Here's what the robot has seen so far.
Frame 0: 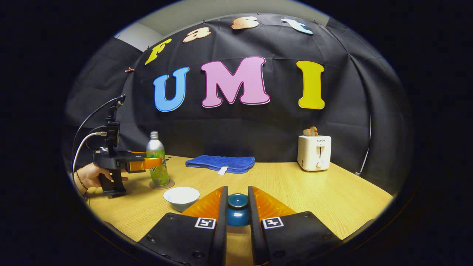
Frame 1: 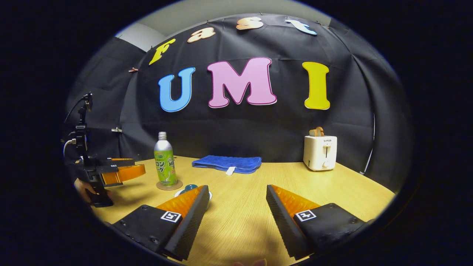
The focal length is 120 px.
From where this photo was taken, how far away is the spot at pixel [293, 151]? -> 59.8 cm.
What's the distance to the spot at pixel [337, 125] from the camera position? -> 46.7 cm.
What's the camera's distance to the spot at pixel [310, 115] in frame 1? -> 51.9 cm.
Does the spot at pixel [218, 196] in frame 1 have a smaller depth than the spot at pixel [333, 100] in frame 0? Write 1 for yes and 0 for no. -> 1
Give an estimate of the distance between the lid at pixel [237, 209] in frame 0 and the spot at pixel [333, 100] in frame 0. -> 68.5 cm.
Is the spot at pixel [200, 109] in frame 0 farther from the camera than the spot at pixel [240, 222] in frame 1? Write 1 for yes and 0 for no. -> 1
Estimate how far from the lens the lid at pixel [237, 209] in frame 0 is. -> 9.6 cm.
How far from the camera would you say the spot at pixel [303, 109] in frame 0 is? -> 52.0 cm.
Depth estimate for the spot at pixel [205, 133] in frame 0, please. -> 70.1 cm.
